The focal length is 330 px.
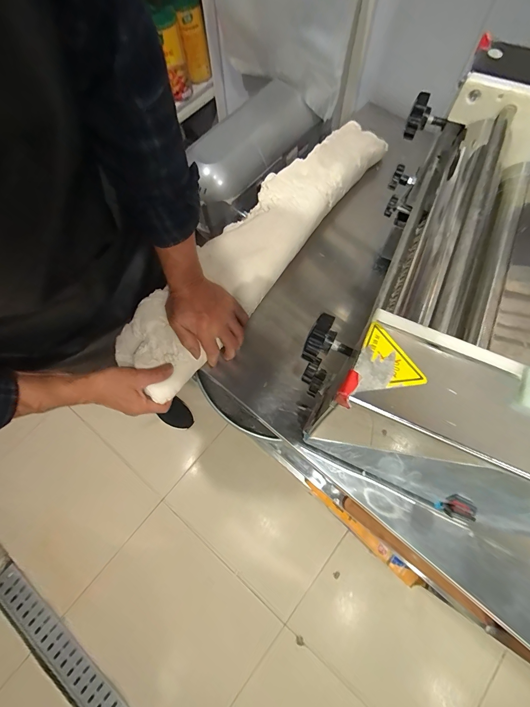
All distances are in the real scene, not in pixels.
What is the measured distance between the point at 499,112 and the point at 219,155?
2.181 ft

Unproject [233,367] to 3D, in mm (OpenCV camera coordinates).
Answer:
(-60, 27, 610)

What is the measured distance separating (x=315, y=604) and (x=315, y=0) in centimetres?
165.2

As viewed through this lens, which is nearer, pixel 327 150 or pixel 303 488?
pixel 327 150

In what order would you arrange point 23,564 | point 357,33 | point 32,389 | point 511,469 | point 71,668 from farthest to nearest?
point 23,564
point 71,668
point 357,33
point 32,389
point 511,469

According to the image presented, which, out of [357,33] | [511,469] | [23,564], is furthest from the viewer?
[23,564]

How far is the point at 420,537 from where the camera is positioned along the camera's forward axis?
503 millimetres

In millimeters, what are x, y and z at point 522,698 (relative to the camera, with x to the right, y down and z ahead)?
(810, 1086, 1029)

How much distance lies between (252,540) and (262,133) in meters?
1.329

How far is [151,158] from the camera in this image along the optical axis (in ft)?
1.172

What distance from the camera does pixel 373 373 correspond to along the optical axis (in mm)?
234

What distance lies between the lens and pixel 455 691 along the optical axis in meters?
1.068

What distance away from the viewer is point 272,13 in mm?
774

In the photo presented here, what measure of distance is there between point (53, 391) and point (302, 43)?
3.062 ft

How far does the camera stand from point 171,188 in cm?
40.1

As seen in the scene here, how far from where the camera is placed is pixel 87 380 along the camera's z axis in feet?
1.645

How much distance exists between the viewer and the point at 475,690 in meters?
1.062

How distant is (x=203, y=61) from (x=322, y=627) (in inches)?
73.80

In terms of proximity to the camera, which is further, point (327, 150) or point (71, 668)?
point (71, 668)

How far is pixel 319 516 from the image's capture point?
125.3cm

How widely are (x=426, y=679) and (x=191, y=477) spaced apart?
3.453 ft

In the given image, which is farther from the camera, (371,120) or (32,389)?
(371,120)

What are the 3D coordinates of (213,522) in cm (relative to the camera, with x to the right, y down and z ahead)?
(-19.7, 64.4, 124.4)
